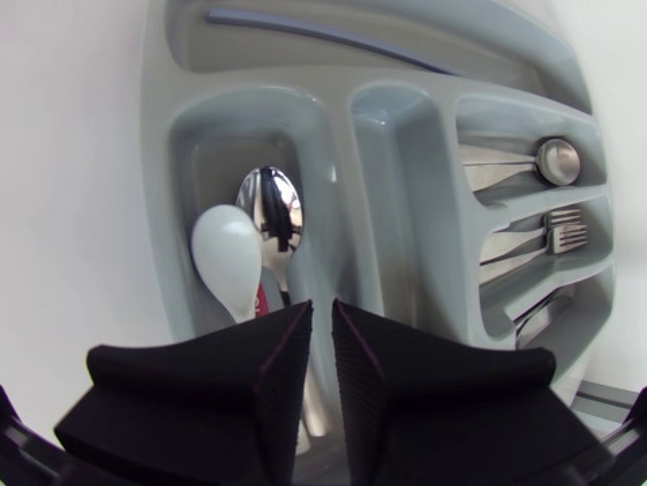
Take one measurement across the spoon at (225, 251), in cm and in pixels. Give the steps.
Physical size ≈ 3.9 cm
Edges: (225, 205), (225, 307)
Size in pixels = 307 − 205 = 102 px
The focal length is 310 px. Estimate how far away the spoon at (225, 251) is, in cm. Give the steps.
Distance = focal length × physical size ÷ size in pixels = 310 × 3.9 ÷ 102 = 11.9 cm
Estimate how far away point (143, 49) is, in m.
0.09
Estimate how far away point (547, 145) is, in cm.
21.1
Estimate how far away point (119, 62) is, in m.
0.11
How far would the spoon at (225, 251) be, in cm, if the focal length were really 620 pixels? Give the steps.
Distance = focal length × physical size ÷ size in pixels = 620 × 3.9 ÷ 102 = 23.7 cm
